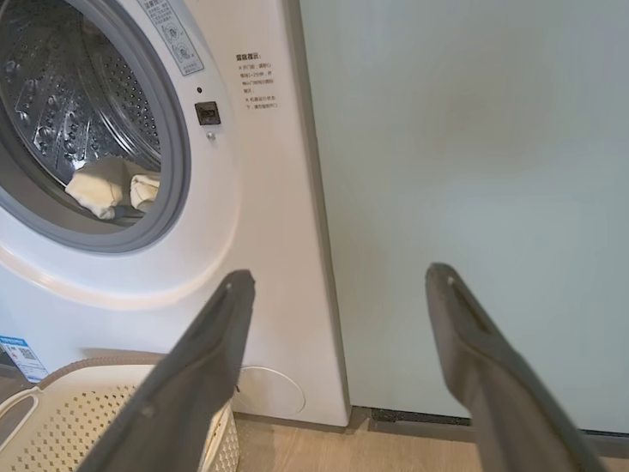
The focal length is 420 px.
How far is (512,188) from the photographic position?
37.0 cm

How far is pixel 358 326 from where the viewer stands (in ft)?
1.647

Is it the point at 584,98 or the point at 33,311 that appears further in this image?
the point at 33,311

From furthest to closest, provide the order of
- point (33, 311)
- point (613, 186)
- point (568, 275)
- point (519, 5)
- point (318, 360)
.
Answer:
point (33, 311) → point (318, 360) → point (568, 275) → point (613, 186) → point (519, 5)

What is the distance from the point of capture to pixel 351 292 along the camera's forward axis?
0.476 meters

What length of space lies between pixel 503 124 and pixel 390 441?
49.0 centimetres

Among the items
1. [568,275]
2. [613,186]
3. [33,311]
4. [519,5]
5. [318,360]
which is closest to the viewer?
[519,5]

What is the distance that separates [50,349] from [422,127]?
69.9cm

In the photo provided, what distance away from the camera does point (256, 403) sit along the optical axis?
63.9cm

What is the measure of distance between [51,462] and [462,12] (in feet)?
2.485

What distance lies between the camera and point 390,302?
18.50 inches

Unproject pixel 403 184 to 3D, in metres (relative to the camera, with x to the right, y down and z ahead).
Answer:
(0.084, -0.048, 0.395)

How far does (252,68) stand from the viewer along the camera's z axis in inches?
14.85

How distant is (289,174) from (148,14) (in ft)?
0.623

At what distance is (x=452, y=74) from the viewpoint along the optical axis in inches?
13.28

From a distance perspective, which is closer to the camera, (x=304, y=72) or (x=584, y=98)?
(x=584, y=98)

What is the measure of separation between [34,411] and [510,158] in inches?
27.05

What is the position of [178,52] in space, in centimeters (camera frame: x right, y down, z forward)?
(-12.5, -17.0, 41.0)

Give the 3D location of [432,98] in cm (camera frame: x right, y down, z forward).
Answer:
(9.8, -11.4, 35.0)

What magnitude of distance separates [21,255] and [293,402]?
0.447m

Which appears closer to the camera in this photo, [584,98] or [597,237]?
[584,98]

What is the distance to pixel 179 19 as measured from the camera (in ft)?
1.288

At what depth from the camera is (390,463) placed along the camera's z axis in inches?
23.07
